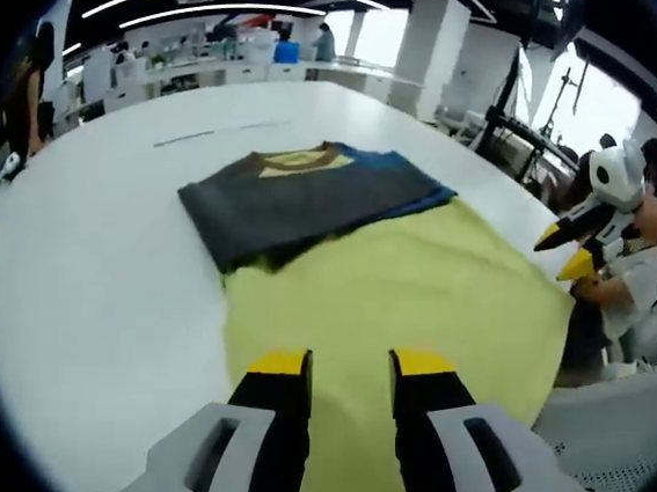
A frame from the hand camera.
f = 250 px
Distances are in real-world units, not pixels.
Any idea how far the point at column 413, row 66 is from the point at column 391, row 115? 374 cm.
Which is the far one, the point at column 364, row 48 or the point at column 413, row 66? The point at column 364, row 48.
Is the point at column 391, row 115 farther from the camera than the point at column 498, row 331, or is it the other way around? The point at column 391, row 115.
Camera-to-point at column 502, row 218 range? 32 cm.
Does the gap between the lens and the point at column 285, row 49 exceed 90 cm? Yes.
depth from camera for the point at column 389, row 81 257 cm.
The point at column 285, row 49 to the point at column 389, row 81, how far? 141 cm.
